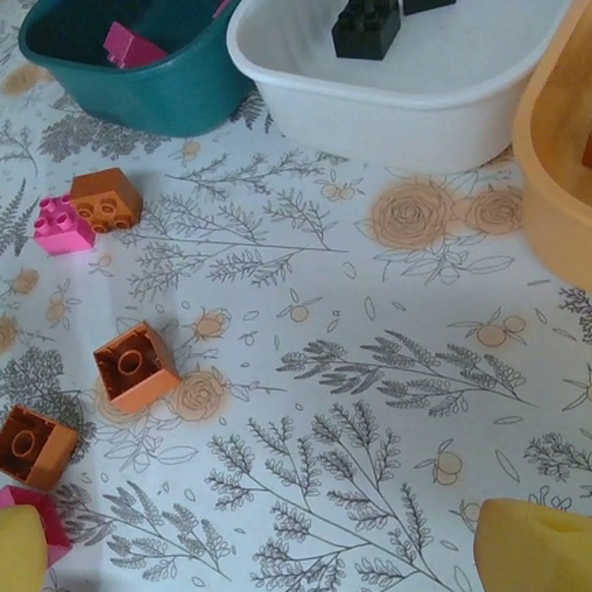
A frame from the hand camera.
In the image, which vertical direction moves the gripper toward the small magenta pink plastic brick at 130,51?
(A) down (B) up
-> B
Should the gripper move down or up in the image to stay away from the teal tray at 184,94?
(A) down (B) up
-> A
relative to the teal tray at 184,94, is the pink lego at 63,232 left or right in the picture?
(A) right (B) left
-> B
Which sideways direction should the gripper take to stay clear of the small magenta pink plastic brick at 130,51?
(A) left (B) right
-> B
